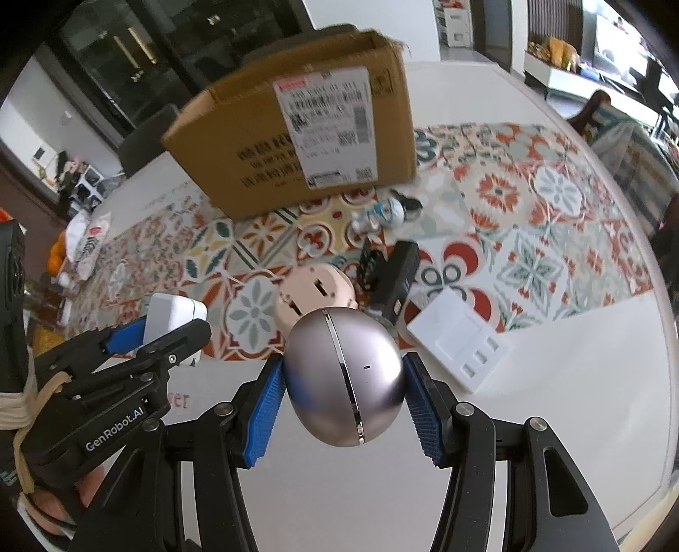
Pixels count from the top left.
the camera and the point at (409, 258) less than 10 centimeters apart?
no
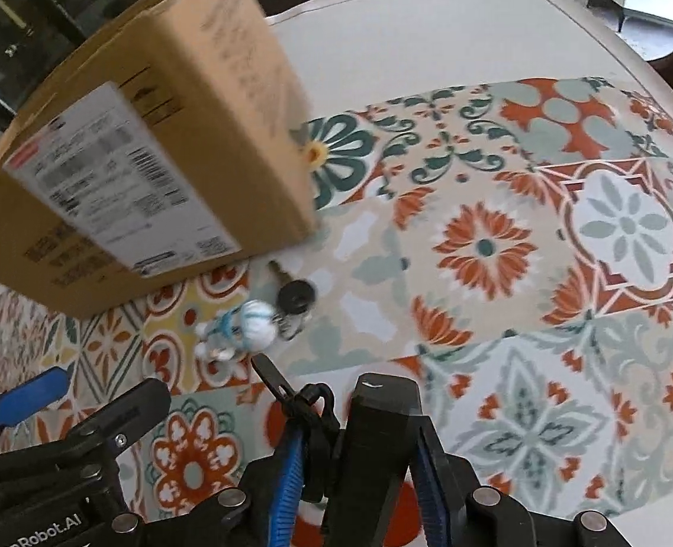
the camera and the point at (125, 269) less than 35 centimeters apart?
yes
